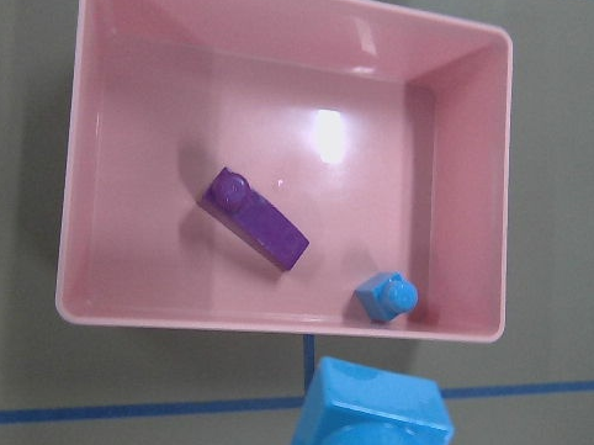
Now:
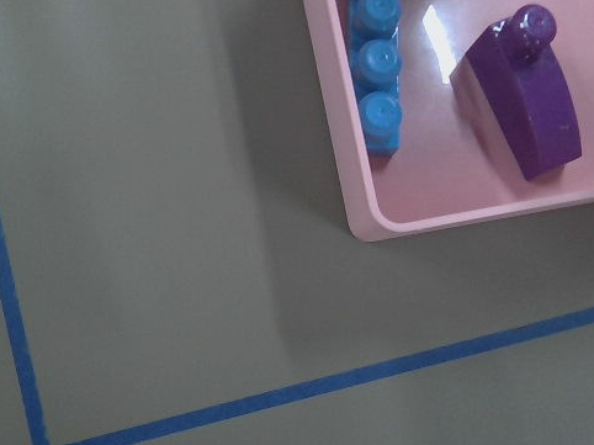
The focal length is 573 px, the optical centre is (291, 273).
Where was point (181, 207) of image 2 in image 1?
out of view
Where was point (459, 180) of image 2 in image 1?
[181, 279]
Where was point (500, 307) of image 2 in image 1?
[187, 384]
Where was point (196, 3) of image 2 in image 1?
out of view
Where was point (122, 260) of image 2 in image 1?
out of view
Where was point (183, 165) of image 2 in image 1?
out of view
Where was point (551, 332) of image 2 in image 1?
[222, 411]
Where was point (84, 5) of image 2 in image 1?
out of view
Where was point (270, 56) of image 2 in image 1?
[51, 143]
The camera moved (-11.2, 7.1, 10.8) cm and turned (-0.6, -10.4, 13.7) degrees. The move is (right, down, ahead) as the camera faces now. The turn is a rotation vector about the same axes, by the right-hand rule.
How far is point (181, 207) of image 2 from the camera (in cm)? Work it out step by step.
Match in image 1: out of view, so can't triangulate
Estimated depth ≈ 36.1 cm
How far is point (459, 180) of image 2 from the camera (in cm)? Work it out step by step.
Match in image 1: (181, 279)
Lens distortion: small
Corrected for the turn = (181, 279) rotated by (0.6, 10.4, -13.7) degrees = (289, 286)
Shift in x = 289 - 459 = -170 px
Pixels from centre = 289 - 291 = -2 px
Depth = (focal length · move right - pixels from centre · move ahead) / shift = (573 · (-11.2) - (-2) · 10.8) / (-170) = (-6417.6 - (-21.6)) / (-170) = -6396 / (-170) = 37.6 cm
